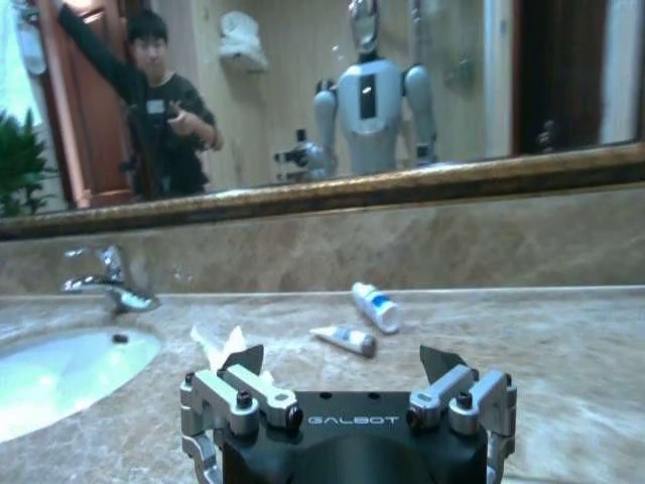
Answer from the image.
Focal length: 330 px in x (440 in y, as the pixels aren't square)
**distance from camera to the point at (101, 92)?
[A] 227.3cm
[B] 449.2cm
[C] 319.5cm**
[A] 227.3cm

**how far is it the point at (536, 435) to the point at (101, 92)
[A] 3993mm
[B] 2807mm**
[B] 2807mm

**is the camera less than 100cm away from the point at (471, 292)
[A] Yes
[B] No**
[A] Yes

